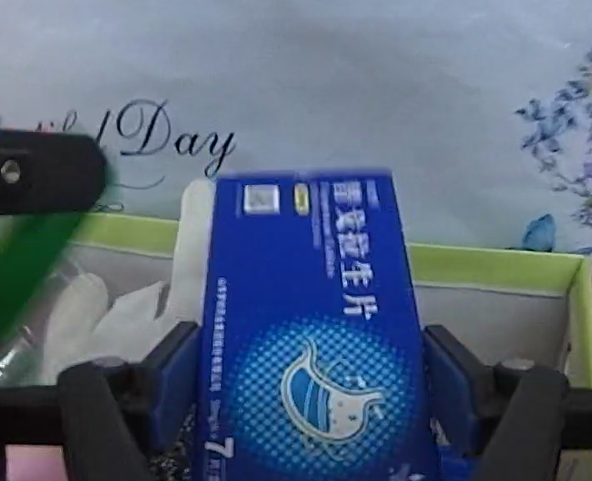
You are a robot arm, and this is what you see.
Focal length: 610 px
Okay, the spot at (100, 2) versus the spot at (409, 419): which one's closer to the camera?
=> spot at (409, 419)
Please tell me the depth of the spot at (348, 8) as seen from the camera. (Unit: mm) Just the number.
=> 214
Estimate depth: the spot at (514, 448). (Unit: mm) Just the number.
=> 73
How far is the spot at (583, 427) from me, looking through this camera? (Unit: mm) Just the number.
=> 85
